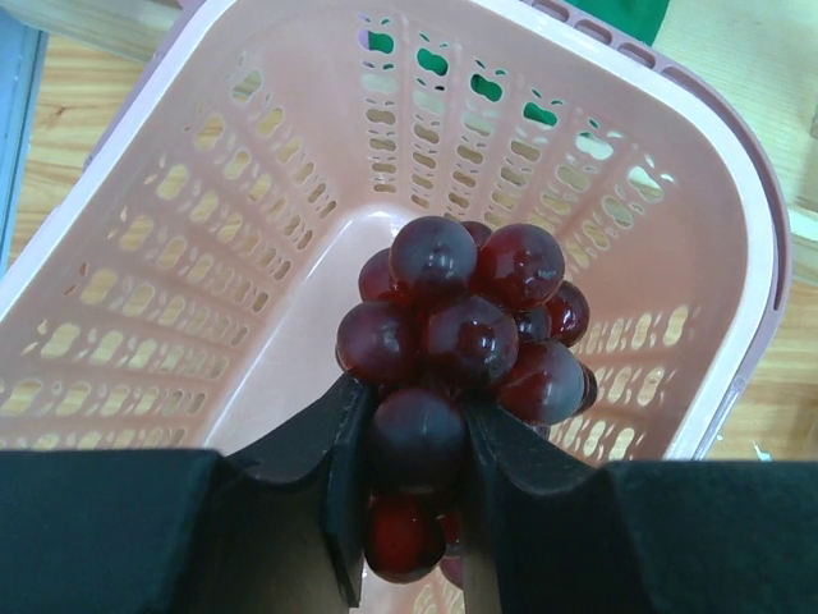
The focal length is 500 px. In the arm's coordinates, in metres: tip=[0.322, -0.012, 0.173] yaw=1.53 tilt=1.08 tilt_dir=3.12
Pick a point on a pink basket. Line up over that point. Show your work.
Pink basket: pixel (754, 230)
Where the gripper would land: (414, 373)
Gap right in the image ~ 0.094 m
Gap up in the image ~ 0.040 m
Image right, in the arm's axes = (cos(yaw), sin(yaw)) = (cos(1.53), sin(1.53)) = (0.041, 0.999)
Image up, in the arm's axes = (-sin(yaw), cos(yaw)) = (-0.999, 0.041)
Move = gap right * image right + gap up * image up = 0.094 * (0.041, 0.999) + 0.040 * (-0.999, 0.041) = (-0.036, 0.096) m
Goal = tip + move = (0.322, -0.012) + (-0.036, 0.096) = (0.286, 0.084) m
Length of the move = sqrt((-0.036)**2 + 0.096**2) = 0.103 m
Lined up to begin with (within 0.02 m)? 0.103 >= 0.02, so no
